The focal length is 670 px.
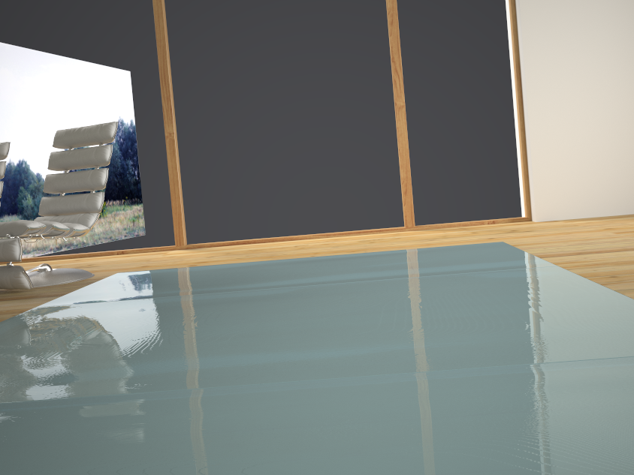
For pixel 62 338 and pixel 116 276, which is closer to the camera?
pixel 62 338

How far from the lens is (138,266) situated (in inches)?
179

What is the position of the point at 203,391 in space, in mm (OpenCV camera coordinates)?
(-274, 370, 1636)

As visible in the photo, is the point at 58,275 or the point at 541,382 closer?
the point at 541,382

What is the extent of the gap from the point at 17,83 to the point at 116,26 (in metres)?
0.94

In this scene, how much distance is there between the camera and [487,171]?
5317 millimetres

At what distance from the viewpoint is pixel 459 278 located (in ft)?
9.59

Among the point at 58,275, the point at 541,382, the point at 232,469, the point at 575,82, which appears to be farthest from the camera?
the point at 575,82

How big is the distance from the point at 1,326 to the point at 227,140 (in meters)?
2.95

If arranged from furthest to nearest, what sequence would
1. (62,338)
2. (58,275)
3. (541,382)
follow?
(58,275) → (62,338) → (541,382)

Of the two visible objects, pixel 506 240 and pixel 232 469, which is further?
pixel 506 240

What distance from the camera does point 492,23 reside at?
520cm

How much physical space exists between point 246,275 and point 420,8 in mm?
2857

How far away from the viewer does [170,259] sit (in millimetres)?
4803

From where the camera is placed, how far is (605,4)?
16.4ft

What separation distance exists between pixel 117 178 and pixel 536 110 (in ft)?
11.2

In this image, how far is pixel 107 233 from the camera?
218 inches

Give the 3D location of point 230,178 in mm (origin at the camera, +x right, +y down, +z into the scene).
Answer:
(-708, -479, 5429)

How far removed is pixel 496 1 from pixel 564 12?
20.7 inches

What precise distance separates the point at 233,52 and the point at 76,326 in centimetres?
331

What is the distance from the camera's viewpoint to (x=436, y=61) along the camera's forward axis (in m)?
5.26

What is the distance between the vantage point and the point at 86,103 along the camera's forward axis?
5.43 m

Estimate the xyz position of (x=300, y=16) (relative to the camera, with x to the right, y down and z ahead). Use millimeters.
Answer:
(-131, -1779, 5277)
